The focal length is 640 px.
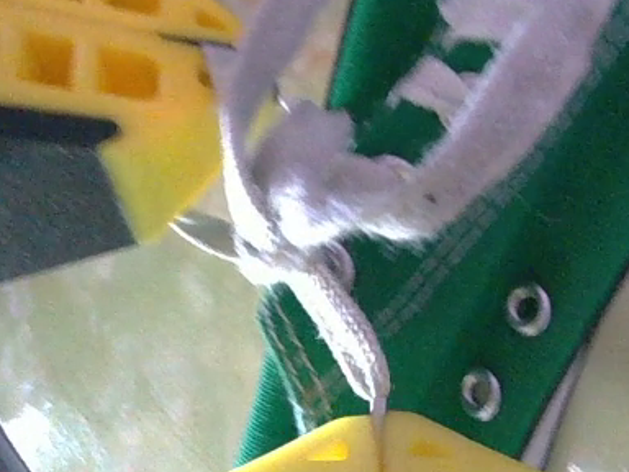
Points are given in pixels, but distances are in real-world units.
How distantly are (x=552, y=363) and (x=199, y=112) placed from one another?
7.3cm

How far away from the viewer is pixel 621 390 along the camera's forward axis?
0.416ft

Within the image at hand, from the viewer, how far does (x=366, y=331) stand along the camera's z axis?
93mm

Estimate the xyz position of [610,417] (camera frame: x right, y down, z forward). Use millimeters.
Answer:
(61, 37, 128)

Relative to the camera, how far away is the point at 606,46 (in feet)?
0.31

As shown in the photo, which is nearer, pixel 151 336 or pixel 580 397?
pixel 580 397

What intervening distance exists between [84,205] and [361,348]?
0.05 meters

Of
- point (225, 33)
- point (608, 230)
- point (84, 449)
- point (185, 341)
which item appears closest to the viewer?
point (608, 230)

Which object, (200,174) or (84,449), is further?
(84,449)

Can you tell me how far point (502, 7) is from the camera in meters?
0.09

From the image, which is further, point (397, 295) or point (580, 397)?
point (580, 397)

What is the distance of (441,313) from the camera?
0.10 metres

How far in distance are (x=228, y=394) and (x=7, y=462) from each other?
133 millimetres

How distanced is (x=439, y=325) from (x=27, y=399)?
0.21 m

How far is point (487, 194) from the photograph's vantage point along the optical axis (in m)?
0.10

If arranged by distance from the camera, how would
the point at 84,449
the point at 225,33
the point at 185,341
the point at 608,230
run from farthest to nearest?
1. the point at 84,449
2. the point at 185,341
3. the point at 225,33
4. the point at 608,230

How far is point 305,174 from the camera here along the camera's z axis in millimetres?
93

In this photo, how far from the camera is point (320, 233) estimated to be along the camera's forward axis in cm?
9.0

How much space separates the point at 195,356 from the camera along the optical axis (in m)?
0.20

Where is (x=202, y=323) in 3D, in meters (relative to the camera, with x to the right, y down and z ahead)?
(-0.034, 0.027, 0.201)

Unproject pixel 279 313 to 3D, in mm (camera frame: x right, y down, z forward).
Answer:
(-5, 12, 101)

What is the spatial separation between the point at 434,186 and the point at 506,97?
0.01 metres
